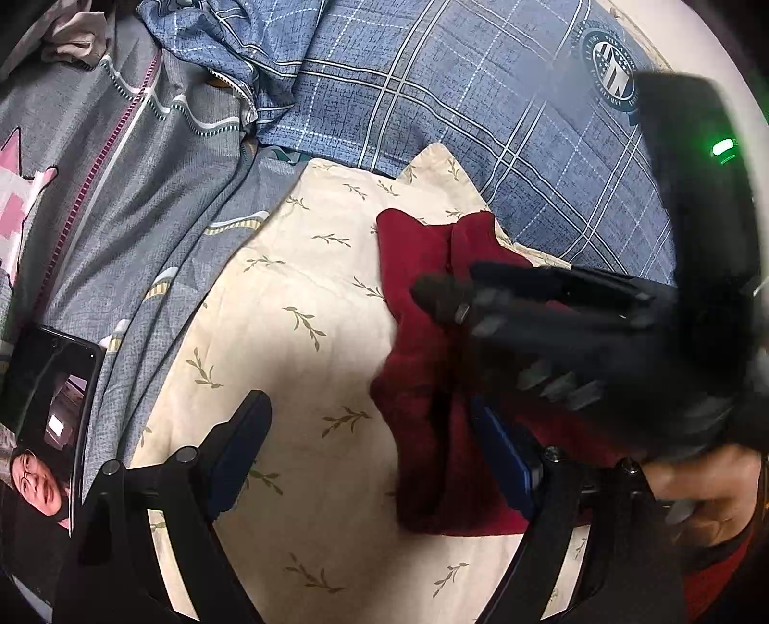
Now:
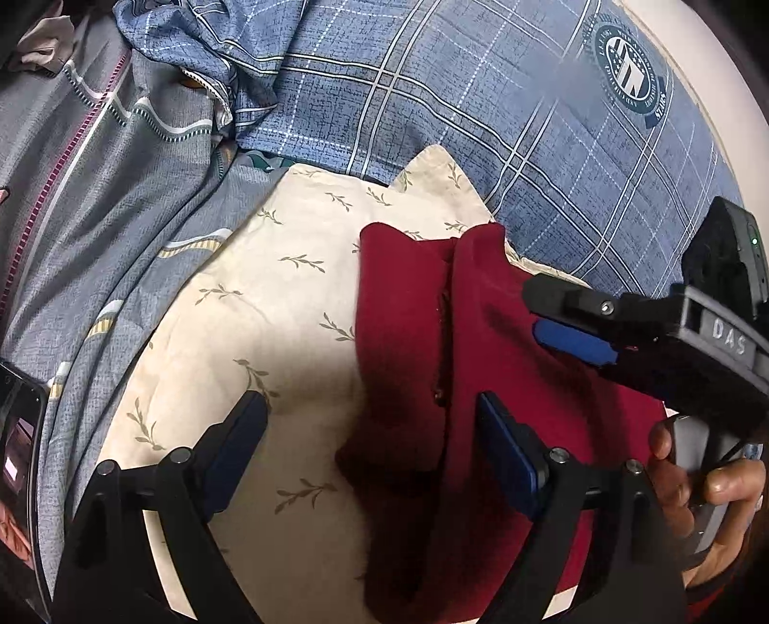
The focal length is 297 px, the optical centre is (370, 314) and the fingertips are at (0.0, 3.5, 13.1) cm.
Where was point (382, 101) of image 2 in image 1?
[390, 104]
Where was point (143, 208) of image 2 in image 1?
[183, 193]
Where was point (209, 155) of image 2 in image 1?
[239, 149]
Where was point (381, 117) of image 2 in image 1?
[389, 118]
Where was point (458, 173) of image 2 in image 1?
[457, 167]
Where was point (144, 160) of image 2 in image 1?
[180, 152]
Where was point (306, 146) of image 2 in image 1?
[321, 143]
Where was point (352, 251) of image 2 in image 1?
[370, 232]
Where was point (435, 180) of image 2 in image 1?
[436, 174]
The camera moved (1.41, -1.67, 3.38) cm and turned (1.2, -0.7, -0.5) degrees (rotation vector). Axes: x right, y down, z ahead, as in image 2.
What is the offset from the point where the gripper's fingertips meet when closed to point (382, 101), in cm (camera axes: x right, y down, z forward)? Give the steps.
Same point in image 1: (390, 104)
Lens distortion: too large to triangulate
Depth ≈ 21.5 cm
Right of the camera ≈ 1.1 cm
Down from the camera ≈ -19.0 cm
Offset = (right, down, depth) - fingertips = (1.1, -19.0, 21.5) - (0.0, 3.5, 13.1) = (1.1, -22.5, 8.4) cm
Would the fingertips close on that exact spot? no
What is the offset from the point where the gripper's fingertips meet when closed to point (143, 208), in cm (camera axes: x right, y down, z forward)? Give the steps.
Same point in image 1: (183, 193)
Lens distortion: too large to triangulate
Depth ≈ 13.8 cm
Right of the camera ≈ -14.4 cm
Down from the camera ≈ -6.7 cm
Offset = (right, down, depth) - fingertips = (-14.4, -6.7, 13.8) - (0.0, 3.5, 13.1) = (-14.4, -10.2, 0.7) cm
Would the fingertips close on that exact spot? no
